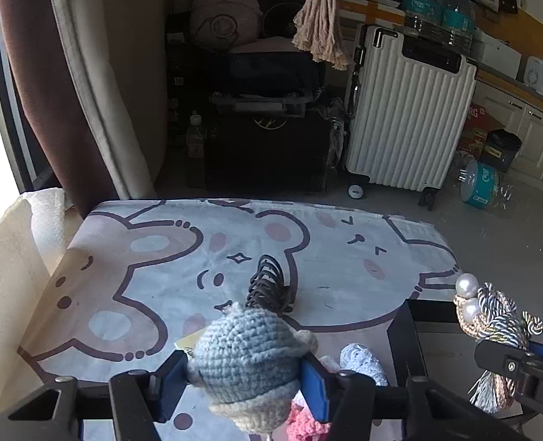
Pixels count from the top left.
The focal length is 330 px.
(1) What is the distance between the camera and the surface at (392, 72) in inches?
Solution: 31.9 inches.
(2) Depth reading at the surface at (203, 291) in inches?
Solution: 18.0 inches.
(3) camera to the surface at (199, 409) distance pls
Use inches.
Solution: 12.4 inches.
(4) Now determine: the surface at (115, 383) or the surface at (75, 299), which is farther from the camera?
Solution: The surface at (75, 299).
(5) Looking at this photo, what's the depth of the surface at (507, 403) in inches?
Solution: 5.5 inches.
(6) Distance, the surface at (115, 383) to the surface at (199, 409) in inches?
Solution: 11.2 inches.
